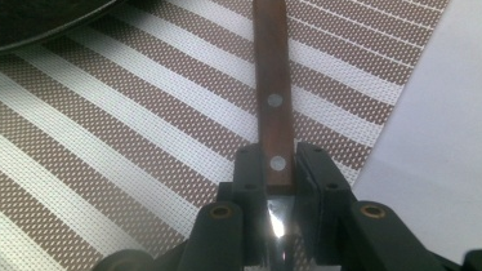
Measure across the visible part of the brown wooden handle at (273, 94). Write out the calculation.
Physical size ≈ 1.2 cm
Endpoints: (256, 96), (290, 94)
Size in pixels = √((290 - 256)² + (96 - 94)²) = 34 px
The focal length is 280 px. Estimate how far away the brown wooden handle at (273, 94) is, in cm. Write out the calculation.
Distance from the camera = focal length · physical size / size in pixels = 280 · 1.2 / 34 = 9.9 cm
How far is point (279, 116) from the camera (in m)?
0.10
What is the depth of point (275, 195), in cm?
9.0
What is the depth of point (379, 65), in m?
0.13
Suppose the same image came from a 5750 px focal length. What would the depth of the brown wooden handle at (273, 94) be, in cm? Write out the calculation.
Distance from the camera = focal length · physical size / size in pixels = 5750 · 1.2 / 34 = 202.9 cm
